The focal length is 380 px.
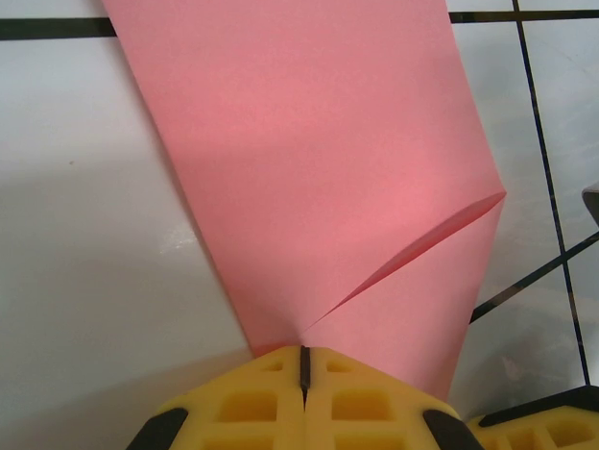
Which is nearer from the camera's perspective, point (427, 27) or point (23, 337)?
point (23, 337)

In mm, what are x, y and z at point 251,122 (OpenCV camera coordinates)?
(-12, -25, 93)

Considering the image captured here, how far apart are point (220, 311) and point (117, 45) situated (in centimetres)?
6.1

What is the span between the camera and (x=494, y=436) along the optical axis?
0.112 metres

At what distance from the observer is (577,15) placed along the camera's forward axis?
172 millimetres

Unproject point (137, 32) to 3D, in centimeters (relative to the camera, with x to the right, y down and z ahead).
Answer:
(-3.5, -4.1, 8.1)

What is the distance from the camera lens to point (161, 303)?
0.081 metres

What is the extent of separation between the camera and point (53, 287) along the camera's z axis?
2.83 inches

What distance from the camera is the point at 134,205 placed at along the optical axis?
7.9cm

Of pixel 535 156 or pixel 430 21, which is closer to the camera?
pixel 430 21

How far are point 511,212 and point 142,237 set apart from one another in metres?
0.130

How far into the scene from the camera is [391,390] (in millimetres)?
69

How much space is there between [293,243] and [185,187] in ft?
0.098

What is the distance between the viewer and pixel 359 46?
110 millimetres

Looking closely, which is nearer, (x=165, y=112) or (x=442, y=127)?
(x=165, y=112)

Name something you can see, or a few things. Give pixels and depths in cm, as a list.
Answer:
- paper (311, 159): 10.1 cm

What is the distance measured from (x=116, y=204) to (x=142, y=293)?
0.76 inches

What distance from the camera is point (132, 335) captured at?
0.078 meters
